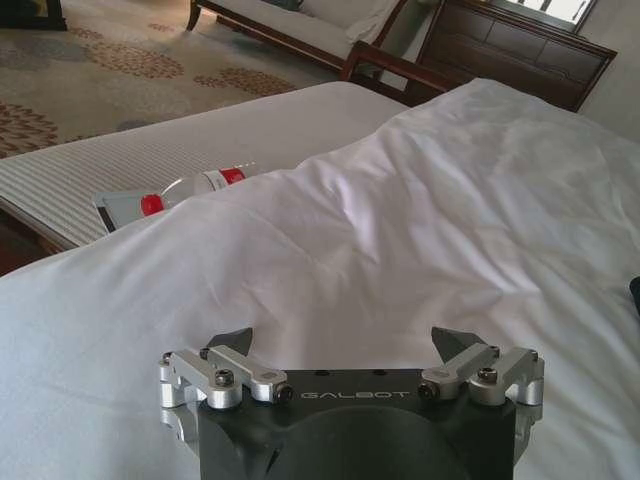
(1) Is the red-capped bottle located at x=215, y=180 less than 400 mm out from the lens?
a. Yes b. No
Solution: b. No
(2) What's farther from the viewpoint: the spot at x=588, y=34 or the spot at x=275, y=46?
a. the spot at x=275, y=46 b. the spot at x=588, y=34
Solution: a. the spot at x=275, y=46
(3) I'd like the distance from the camera to the spot at x=117, y=209.
a. 1111 mm b. 540 mm
Solution: b. 540 mm
(4) Looking at this photo, what's the depth of the spot at x=21, y=278?
a. 211 mm b. 392 mm
Solution: a. 211 mm
(5) Of the spot at x=20, y=292 and the spot at x=277, y=92, is the latter farther from the camera?
a. No b. Yes
Solution: b. Yes
(6) Roughly how far is the red-capped bottle located at x=215, y=180 from the spot at x=275, y=46 in the actual scene?
a. 3475 mm b. 8330 mm c. 5380 mm d. 2245 mm
Solution: a. 3475 mm
